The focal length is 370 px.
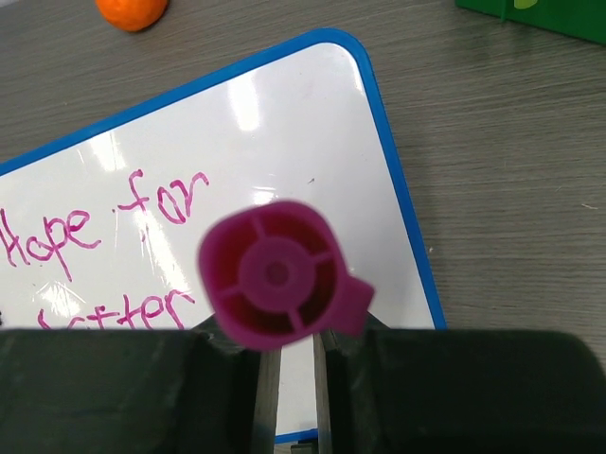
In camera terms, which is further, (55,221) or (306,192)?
(55,221)

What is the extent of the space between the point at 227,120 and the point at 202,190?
0.125 feet

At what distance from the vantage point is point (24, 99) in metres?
0.510

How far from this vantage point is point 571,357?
0.033 m

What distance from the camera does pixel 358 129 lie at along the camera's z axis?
0.172 metres

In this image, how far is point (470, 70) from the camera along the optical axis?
0.275 m

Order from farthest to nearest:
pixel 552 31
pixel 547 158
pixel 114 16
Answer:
pixel 114 16, pixel 552 31, pixel 547 158

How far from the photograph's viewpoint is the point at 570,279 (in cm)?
21.5

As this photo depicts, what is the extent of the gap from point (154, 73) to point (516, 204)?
389mm

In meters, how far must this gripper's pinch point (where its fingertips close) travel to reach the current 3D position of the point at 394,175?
0.067

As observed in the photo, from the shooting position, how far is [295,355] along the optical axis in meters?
0.207

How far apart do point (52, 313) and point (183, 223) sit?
0.359ft

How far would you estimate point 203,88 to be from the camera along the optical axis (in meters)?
0.177

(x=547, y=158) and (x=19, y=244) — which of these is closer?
(x=19, y=244)

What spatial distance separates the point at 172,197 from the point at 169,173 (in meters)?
0.012

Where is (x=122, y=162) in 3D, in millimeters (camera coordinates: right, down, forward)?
(-95, -34, 193)

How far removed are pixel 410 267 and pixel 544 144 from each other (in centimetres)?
14.0

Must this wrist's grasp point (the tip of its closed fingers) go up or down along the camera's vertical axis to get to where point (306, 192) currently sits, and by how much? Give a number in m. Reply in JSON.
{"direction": "up", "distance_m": 0.035}

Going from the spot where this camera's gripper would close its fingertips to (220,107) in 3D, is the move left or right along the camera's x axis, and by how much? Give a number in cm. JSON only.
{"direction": "left", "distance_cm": 3.8}

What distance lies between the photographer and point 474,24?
284 mm

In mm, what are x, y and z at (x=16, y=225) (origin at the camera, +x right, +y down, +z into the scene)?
(-167, -1, 213)

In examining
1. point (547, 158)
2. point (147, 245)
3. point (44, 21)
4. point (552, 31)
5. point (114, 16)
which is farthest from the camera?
point (44, 21)

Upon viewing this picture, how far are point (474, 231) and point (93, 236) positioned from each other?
0.234 metres

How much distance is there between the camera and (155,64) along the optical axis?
0.421 meters

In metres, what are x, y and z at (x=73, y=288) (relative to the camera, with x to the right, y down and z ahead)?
(-0.137, 0.036, 0.218)

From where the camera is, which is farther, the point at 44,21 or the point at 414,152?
the point at 44,21

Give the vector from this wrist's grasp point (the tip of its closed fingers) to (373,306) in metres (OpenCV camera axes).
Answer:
(0.039, 0.024, 0.044)
